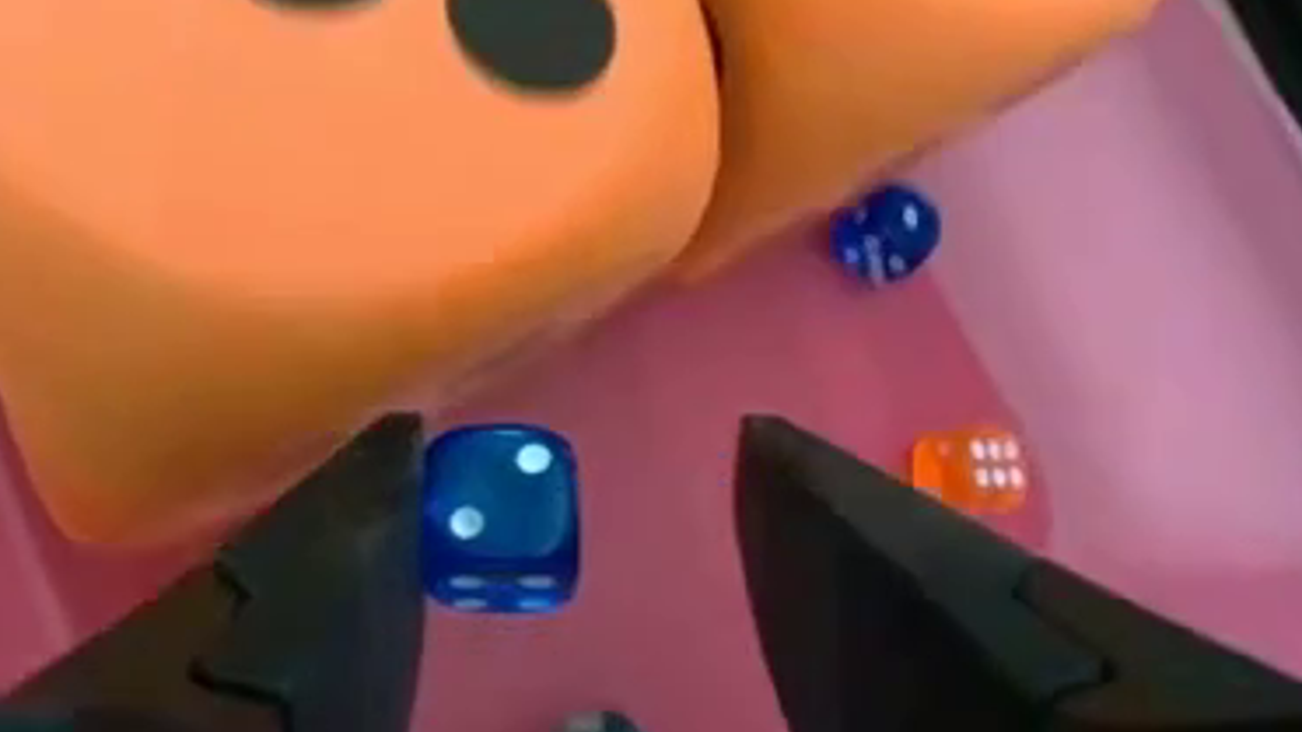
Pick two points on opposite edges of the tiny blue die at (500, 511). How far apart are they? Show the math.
Actual span ~ 1.7 cm
Endpoints: (500, 425), (500, 611)
Apparent span = 611 - 425 = 186 px
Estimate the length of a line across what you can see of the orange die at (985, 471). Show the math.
Actual span ~ 2.0 cm
Endpoints: (911, 471), (1027, 471)
Apparent span = 1027 - 911 = 116 px
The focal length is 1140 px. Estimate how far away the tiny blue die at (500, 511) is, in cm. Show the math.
Distance from the camera = focal length * actual span / apparent span = 1140 * 1.7 / 186 = 10.4 cm
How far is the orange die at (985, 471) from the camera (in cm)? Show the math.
Distance from the camera = focal length * actual span / apparent span = 1140 * 2.0 / 116 = 19.7 cm
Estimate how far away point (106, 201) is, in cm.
9.1
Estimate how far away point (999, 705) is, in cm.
6.2
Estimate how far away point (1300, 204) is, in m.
0.25
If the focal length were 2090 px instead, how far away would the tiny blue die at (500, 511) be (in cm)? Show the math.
Distance from the camera = focal length * actual span / apparent span = 2090 * 1.7 / 186 = 19.1 cm
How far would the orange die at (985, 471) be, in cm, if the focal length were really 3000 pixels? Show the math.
Distance from the camera = focal length * actual span / apparent span = 3000 * 2.0 / 116 = 51.7 cm
